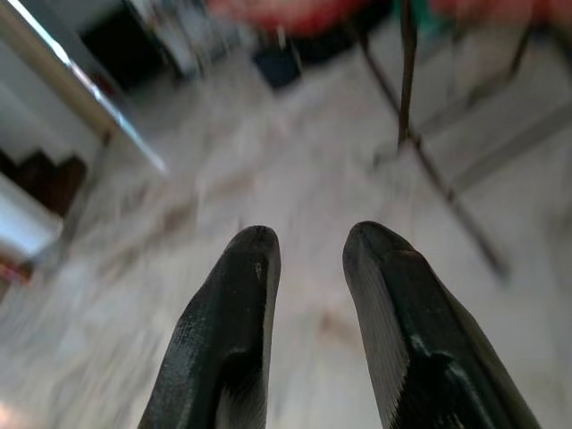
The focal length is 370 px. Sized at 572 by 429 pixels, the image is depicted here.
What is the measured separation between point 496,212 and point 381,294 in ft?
3.317

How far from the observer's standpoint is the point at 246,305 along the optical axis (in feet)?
0.205

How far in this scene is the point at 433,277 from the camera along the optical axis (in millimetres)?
68

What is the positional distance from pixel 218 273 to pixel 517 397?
5.5 centimetres

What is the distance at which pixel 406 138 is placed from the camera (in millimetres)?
984

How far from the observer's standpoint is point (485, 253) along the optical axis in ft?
2.889

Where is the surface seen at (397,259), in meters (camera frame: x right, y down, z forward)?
(0.022, 0.010, 0.073)

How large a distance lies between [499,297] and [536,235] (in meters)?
0.182

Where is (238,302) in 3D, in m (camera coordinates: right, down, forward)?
(-0.009, 0.016, 0.063)

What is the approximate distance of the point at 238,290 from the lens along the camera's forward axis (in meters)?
0.065

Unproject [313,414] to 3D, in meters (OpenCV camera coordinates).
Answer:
(0.051, 0.459, 0.807)

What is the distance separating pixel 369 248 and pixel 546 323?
3.033 feet

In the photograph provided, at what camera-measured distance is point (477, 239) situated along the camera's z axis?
90.8cm

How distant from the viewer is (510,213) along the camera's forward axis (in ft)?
3.016

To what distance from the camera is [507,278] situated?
0.837 meters

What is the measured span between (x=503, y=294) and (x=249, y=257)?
92.0cm

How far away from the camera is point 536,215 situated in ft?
2.914
